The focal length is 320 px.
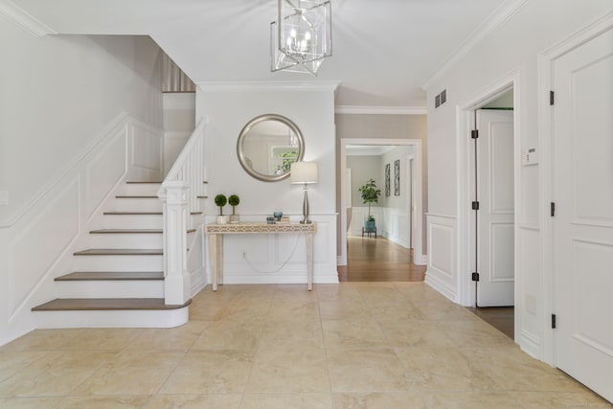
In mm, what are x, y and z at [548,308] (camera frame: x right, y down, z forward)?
(1593, 688, 2084)

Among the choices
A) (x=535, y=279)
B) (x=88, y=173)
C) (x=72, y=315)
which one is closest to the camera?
(x=535, y=279)

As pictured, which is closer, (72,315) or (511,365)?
(511,365)

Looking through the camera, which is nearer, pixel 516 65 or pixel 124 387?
pixel 124 387

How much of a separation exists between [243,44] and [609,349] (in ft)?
11.5

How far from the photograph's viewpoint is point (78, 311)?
2.71 metres

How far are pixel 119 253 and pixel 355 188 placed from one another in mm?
7670

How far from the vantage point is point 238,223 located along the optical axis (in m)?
3.95

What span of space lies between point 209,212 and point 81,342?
6.72 ft

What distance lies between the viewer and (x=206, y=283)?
163 inches

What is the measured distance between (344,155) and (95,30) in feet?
12.0

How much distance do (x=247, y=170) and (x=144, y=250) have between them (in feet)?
5.14

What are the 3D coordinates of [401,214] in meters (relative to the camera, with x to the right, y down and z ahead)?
(2.33, 0.23, 7.73)

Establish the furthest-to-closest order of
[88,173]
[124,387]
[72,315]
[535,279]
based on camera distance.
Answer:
1. [88,173]
2. [72,315]
3. [535,279]
4. [124,387]

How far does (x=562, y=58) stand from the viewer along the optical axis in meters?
1.97

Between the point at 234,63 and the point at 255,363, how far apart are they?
302 cm

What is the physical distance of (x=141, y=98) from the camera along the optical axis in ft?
14.4

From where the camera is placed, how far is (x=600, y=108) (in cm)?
173

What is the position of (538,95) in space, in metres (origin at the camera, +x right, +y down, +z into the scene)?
(1.58, -0.74, 2.15)

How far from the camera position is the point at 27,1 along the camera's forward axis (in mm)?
2422

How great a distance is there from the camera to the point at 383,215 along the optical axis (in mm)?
9445

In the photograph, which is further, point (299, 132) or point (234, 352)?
point (299, 132)

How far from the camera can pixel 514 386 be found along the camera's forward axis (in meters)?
1.85
